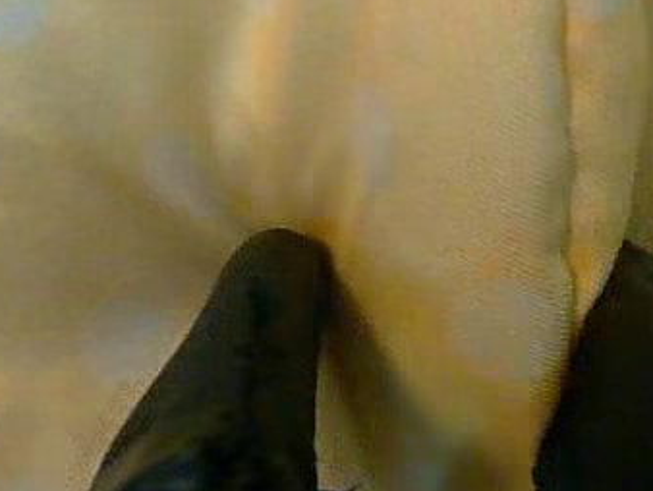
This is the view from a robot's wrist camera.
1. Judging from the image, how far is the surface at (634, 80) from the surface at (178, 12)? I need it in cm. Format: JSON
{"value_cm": 4.8}
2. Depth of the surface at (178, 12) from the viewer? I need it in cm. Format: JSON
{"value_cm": 8.4}
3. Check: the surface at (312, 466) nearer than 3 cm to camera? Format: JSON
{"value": false}
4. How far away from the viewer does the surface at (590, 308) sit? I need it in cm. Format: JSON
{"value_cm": 7.5}
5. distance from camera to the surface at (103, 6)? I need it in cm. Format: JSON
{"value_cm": 8.3}
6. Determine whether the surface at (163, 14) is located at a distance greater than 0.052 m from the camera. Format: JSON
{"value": true}
